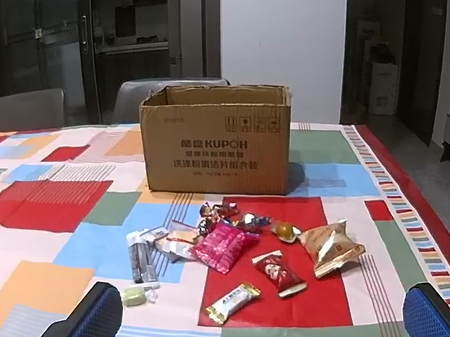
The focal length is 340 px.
1. The brown cardboard box at (209, 139) or the pink packet: which is more compact in the real world?
The pink packet.
2. On screen, relative to the pink packet, is the brown cardboard box at (209, 139) up or down?
Up.
